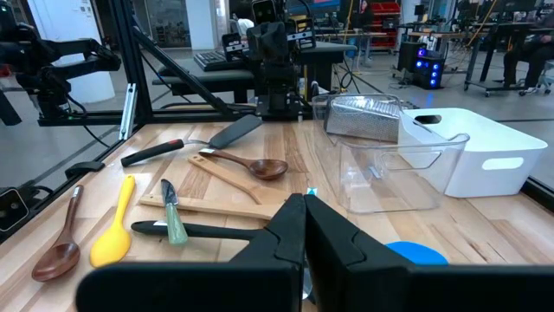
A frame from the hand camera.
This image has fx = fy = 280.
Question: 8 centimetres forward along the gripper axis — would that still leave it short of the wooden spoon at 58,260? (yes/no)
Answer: yes

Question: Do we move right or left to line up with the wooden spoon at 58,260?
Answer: left

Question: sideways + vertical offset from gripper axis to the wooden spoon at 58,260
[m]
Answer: 0.253 metres to the left / 0.159 metres down

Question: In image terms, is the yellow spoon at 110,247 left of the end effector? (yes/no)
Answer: yes

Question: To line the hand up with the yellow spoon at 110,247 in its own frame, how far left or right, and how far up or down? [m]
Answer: 0.209 metres to the left / 0.160 metres down

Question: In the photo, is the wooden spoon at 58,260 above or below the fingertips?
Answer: below

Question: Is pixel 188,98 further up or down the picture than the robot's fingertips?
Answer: up

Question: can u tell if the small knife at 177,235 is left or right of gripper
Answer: left

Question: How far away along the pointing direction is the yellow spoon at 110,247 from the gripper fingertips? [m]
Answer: 0.176 metres

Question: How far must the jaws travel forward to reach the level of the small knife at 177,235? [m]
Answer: 0.164 metres

